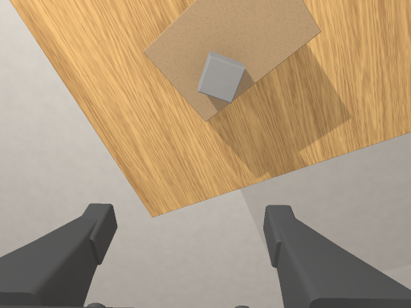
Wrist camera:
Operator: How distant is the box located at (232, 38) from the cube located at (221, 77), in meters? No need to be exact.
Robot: Around 0.04 meters, point to point.
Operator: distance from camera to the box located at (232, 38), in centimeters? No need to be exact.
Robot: 24 centimeters or so.
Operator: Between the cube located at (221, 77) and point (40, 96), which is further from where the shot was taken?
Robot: Point (40, 96) is the farther one.
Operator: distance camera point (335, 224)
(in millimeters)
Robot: Depth: 1470 millimeters.
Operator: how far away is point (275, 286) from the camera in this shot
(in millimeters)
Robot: Roughly 1716 millimeters from the viewpoint.
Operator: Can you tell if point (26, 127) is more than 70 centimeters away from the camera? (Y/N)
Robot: Y
